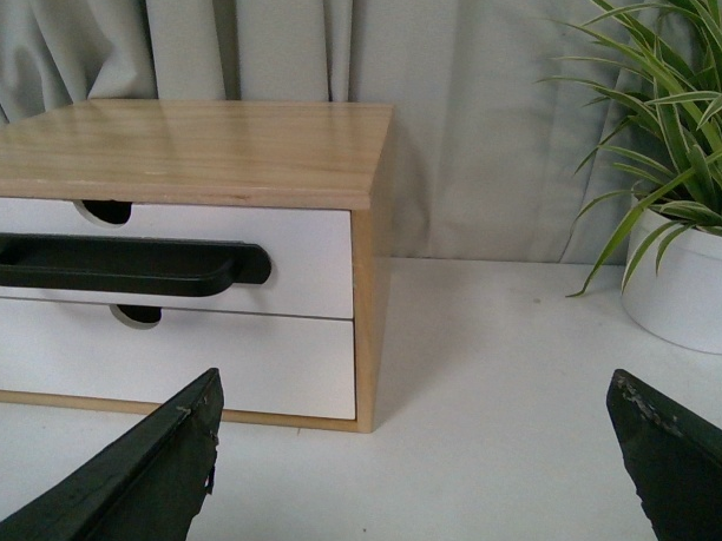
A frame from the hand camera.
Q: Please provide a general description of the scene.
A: A wooden cabinet with white drawer fronts stands on a white surface at the left, while a leafy green plant in a white pot stands at the right. Pale grey curtains hang behind them. Two dark gripper fingers extend into view from the lower corners.
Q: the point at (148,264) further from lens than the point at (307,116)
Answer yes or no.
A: no
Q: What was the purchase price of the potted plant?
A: The photo cannot show that.
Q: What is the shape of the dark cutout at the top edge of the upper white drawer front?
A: Roughly semicircular.
